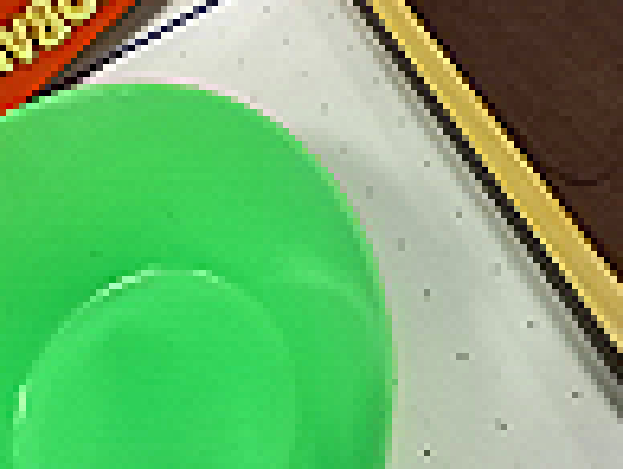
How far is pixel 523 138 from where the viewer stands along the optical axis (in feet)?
3.414

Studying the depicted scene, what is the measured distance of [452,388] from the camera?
0.194 meters

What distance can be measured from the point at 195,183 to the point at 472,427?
12.5 centimetres

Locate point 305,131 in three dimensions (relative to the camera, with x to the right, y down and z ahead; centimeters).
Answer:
(-0.3, -4.4, 25.1)

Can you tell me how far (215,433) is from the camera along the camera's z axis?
0.679 ft

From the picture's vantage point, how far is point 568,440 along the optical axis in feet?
0.591

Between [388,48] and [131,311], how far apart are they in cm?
15.9

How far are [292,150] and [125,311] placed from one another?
0.386ft

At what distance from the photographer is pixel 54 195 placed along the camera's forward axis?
0.729 ft

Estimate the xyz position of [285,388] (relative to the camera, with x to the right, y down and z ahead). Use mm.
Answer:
(-9, 56, 207)

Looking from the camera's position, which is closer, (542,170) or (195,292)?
(195,292)

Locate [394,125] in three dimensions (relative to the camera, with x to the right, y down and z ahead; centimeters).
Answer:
(3.4, -4.5, 24.3)

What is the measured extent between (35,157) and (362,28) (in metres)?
0.152

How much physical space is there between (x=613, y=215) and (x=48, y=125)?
3.051 ft

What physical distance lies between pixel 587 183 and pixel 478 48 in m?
0.346

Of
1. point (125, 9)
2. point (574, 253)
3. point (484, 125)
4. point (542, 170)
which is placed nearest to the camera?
point (574, 253)

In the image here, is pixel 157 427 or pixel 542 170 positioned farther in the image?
pixel 542 170

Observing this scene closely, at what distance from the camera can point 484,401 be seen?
0.190 meters

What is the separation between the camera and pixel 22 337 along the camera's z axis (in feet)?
0.771

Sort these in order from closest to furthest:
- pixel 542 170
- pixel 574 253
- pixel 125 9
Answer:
pixel 574 253
pixel 125 9
pixel 542 170

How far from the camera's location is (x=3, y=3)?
0.876 ft

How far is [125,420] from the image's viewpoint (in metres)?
0.218

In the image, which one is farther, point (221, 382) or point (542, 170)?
point (542, 170)
